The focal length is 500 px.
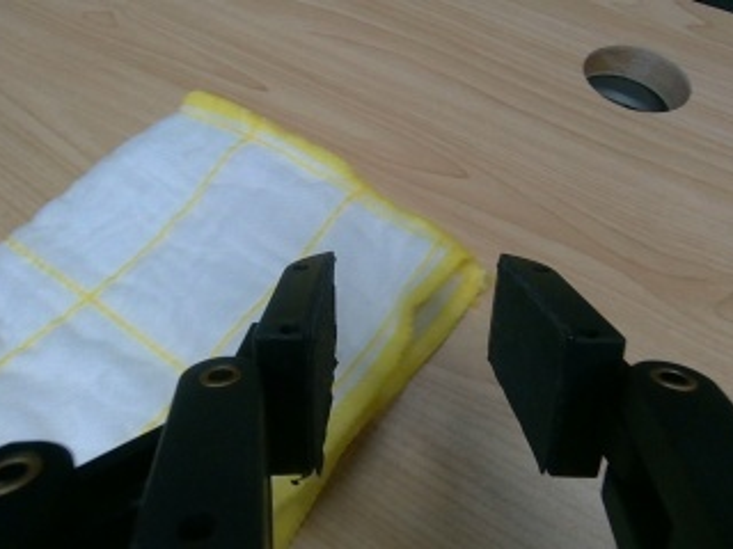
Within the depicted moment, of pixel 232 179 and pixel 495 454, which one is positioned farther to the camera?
pixel 232 179

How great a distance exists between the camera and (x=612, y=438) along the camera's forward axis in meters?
0.07

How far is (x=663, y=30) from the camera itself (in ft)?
0.85

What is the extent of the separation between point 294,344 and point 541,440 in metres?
0.04

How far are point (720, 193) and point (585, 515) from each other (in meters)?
0.14

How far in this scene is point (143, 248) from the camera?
0.16m

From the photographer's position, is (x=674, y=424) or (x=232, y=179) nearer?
(x=674, y=424)

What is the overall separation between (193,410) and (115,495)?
0.01 m

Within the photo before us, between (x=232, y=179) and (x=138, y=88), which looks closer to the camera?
(x=232, y=179)

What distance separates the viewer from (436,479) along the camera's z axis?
0.14 metres

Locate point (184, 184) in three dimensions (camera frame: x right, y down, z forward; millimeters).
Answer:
(-64, -32, 176)

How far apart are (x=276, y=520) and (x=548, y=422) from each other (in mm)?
71

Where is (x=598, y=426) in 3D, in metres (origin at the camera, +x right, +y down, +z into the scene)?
(0.036, 0.024, 0.077)

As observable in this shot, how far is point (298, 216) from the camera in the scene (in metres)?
0.17

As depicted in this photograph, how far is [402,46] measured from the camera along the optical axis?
243 mm

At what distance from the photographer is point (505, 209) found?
191mm

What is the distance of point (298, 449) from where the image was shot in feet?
0.25

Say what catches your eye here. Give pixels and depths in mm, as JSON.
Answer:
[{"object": "cloth", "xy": [134, 275], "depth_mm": 156}]
